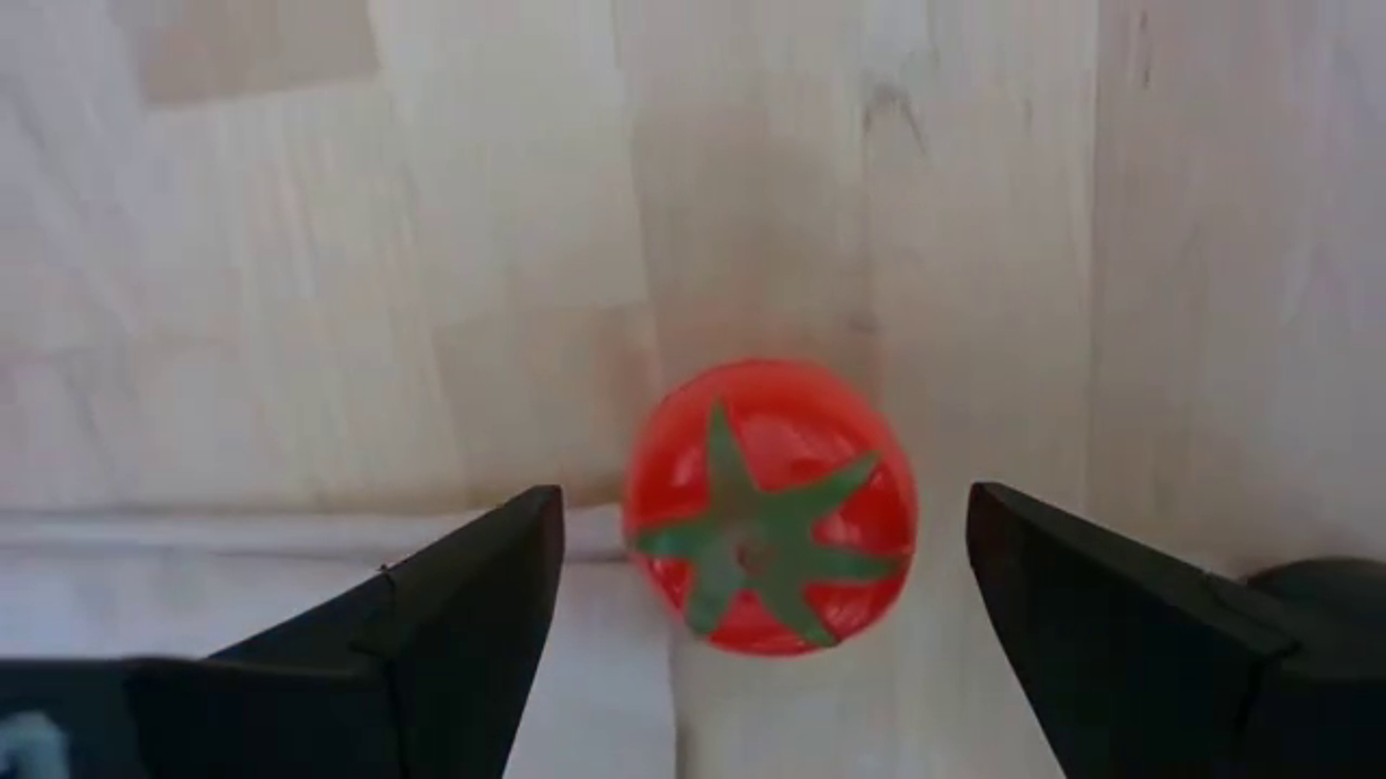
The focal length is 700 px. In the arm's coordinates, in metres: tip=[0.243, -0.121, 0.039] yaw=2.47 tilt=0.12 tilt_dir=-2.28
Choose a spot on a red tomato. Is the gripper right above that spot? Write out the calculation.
Red tomato: at (769, 509)
Going straight down, the gripper lands at: (760, 495)
Offset right in the picture ≈ 0.001 m
Offset up in the picture ≈ -0.003 m
Picture right, in the arm's axes = (cos(yaw), sin(yaw)) = (cos(2.47), sin(2.47)) = (-0.783, 0.622)
Picture up, in the arm's axes = (-sin(yaw), cos(yaw)) = (-0.622, -0.783)
Move = offset right · picture right + offset up · picture up = 0.001 · (-0.783, 0.622) + (-0.003) · (-0.622, -0.783) = (0.001, 0.003) m
Target = tip + move = (0.243, -0.121) + (0.001, 0.003) = (0.244, -0.118) m
Distance to move = √(0.001² + 0.003²) = 0.003 m
Lined up (within 0.02 m)? 0.003 < 0.02, so yes
